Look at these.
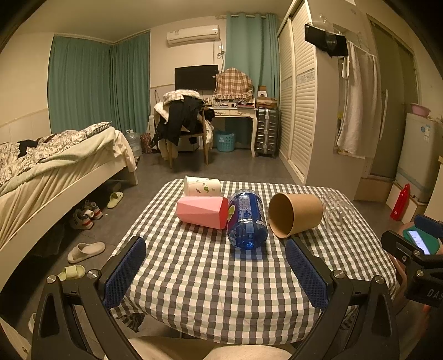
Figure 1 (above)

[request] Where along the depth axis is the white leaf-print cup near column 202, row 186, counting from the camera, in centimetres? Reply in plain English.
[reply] Looking through the camera, the white leaf-print cup near column 202, row 186 is about 39.1 cm away.
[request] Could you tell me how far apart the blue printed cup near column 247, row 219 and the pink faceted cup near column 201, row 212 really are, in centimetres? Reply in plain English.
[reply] The distance separating the blue printed cup near column 247, row 219 and the pink faceted cup near column 201, row 212 is roughly 9.2 cm.
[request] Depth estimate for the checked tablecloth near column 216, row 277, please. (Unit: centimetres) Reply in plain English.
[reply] Seen from the camera, the checked tablecloth near column 216, row 277 lies at a depth of 23.5 cm.
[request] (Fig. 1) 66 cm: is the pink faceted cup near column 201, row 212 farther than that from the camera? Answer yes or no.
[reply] No.
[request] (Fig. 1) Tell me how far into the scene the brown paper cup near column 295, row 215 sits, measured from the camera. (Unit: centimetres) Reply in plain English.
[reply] The distance from the camera to the brown paper cup near column 295, row 215 is 26.7 cm.
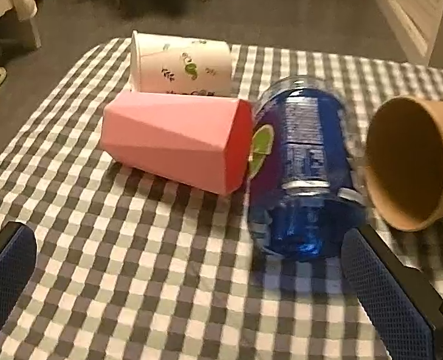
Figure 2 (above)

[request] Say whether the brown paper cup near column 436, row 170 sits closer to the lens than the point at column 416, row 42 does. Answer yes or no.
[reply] Yes.
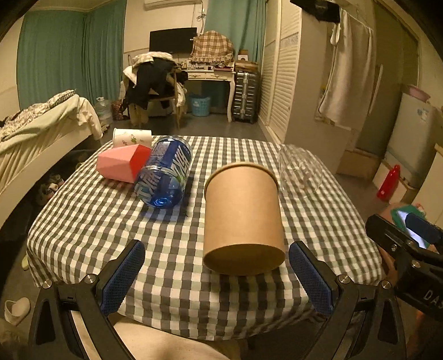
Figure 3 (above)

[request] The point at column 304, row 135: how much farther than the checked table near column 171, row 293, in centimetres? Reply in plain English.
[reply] Relative to the checked table near column 171, row 293, the point at column 304, row 135 is further back by 110.8 cm.
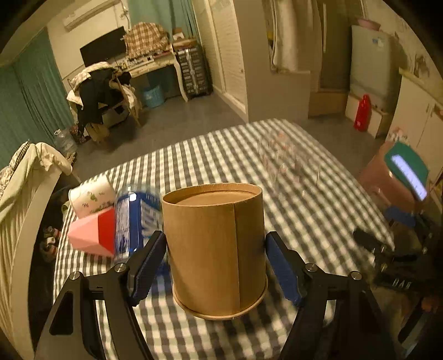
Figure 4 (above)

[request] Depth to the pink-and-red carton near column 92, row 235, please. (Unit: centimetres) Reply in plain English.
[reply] The camera's distance to the pink-and-red carton near column 92, row 235 comes out to 17.0 cm.
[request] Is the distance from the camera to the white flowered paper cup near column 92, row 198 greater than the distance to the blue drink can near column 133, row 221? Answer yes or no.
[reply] Yes.
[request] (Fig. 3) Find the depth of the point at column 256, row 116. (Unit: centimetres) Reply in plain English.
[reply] From the lens, the point at column 256, row 116 is about 240.6 cm away.
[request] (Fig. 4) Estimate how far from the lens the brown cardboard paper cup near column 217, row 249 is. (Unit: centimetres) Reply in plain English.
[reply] The range from the camera to the brown cardboard paper cup near column 217, row 249 is 9.0 cm.
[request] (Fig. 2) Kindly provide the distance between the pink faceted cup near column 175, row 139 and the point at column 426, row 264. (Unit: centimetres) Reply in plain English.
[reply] In the real scene, the pink faceted cup near column 175, row 139 and the point at column 426, row 264 are separated by 18.7 cm, point to point.
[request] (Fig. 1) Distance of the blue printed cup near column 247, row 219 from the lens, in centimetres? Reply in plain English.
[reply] The blue printed cup near column 247, row 219 lies at roughly 26.3 cm from the camera.
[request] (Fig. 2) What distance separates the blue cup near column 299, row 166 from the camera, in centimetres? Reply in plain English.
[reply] In camera coordinates, the blue cup near column 299, row 166 has a depth of 19.2 cm.
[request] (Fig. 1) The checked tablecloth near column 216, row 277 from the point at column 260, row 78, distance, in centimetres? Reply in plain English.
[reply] In the real scene, the checked tablecloth near column 216, row 277 and the point at column 260, row 78 are separated by 285.3 cm, point to point.
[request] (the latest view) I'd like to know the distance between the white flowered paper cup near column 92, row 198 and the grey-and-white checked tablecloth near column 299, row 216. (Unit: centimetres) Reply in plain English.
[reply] The direct distance between the white flowered paper cup near column 92, row 198 and the grey-and-white checked tablecloth near column 299, row 216 works out to 32.0 cm.
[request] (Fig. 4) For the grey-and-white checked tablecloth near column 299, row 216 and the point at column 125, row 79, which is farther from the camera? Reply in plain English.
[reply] Of the two, the grey-and-white checked tablecloth near column 299, row 216 and the point at column 125, row 79, the farther is the point at column 125, row 79.
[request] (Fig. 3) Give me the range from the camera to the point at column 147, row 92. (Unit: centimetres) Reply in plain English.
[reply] The point at column 147, row 92 sits 138.2 cm from the camera.
